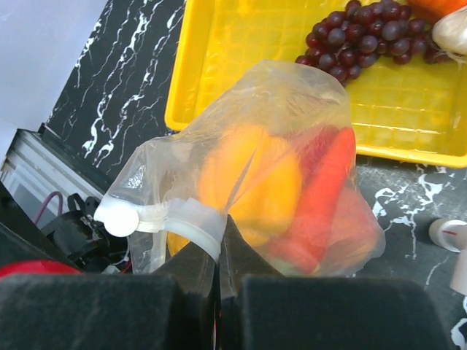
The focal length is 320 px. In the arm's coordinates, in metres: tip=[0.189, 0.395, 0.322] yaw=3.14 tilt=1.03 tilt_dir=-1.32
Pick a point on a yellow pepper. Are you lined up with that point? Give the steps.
Yellow pepper: at (263, 200)
Spot straight below the gripper: (218, 218)
Error right in the picture: about 0.017 m
Error up in the picture: about 0.009 m
Picture right, in the arm's axes = (cos(yaw), sin(yaw)) = (cos(3.14), sin(3.14)) = (-1.000, 0.002)
Picture up, in the arm's axes = (-sin(yaw), cos(yaw)) = (-0.002, -1.000)
Move = error right * picture right + error up * picture up = 0.017 * (-1.000, 0.002) + 0.009 * (-0.002, -1.000) = (-0.017, -0.009) m
Target = tip + move = (0.189, 0.395) + (-0.017, -0.009) = (0.172, 0.386) m
Length of the move = sqrt((-0.017)^2 + (-0.009)^2) = 0.019 m
Lined up (within 0.02 m)? 0.019 < 0.02, so yes
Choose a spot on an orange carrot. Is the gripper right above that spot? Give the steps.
Orange carrot: at (300, 247)
Spot straight below the gripper: (218, 218)
Error right in the picture: about 0.031 m
Error up in the picture: about -0.016 m
Picture right, in the arm's axes = (cos(yaw), sin(yaw)) = (cos(3.14), sin(3.14)) = (-1.000, 0.002)
Picture up, in the arm's axes = (-sin(yaw), cos(yaw)) = (-0.002, -1.000)
Move = error right * picture right + error up * picture up = 0.031 * (-1.000, 0.002) + (-0.016) * (-0.002, -1.000) = (-0.031, 0.016) m
Target = tip + move = (0.189, 0.395) + (-0.031, 0.016) = (0.158, 0.411) m
Length of the move = sqrt((-0.031)^2 + 0.016^2) = 0.035 m
Lined up (within 0.02 m)? 0.035 >= 0.02, so no
